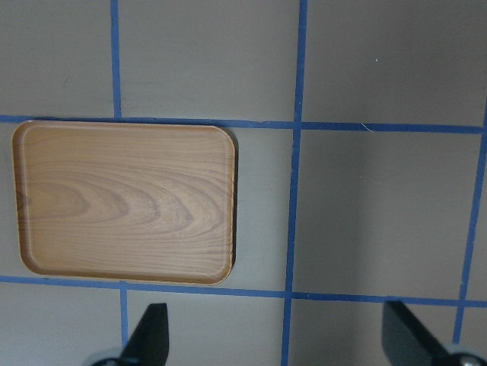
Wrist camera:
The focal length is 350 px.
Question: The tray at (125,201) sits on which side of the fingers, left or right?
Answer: left

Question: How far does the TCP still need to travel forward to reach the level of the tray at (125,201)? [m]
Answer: 0.335

